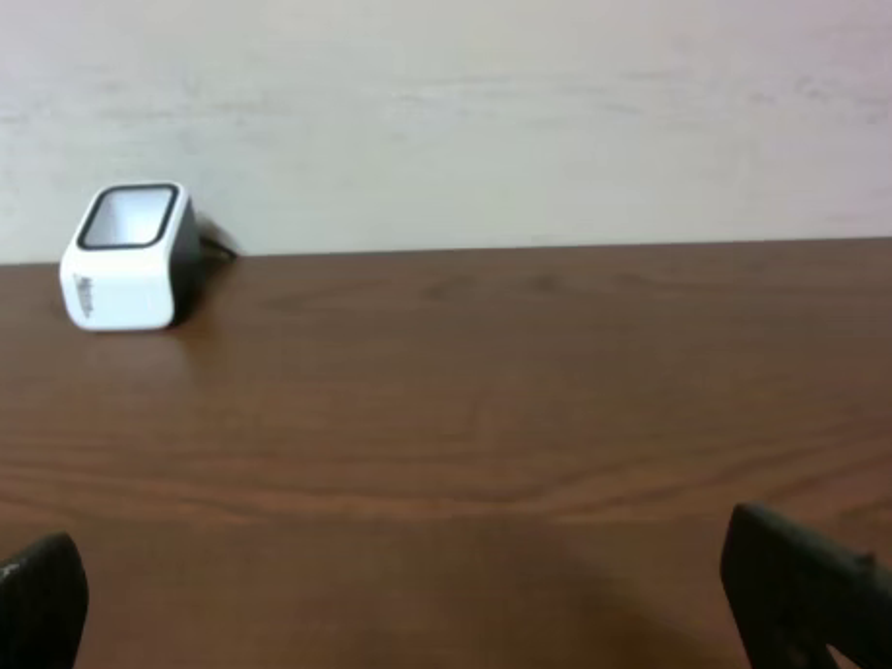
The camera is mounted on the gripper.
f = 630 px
Quick one: is the scanner leftward of the tool tip? (yes/no) Answer: Yes.
How much more forward travel do the fingers need to be level with the scanner? Roughly is fine. Tell me briefly. Answer: Roughly 39 centimetres.
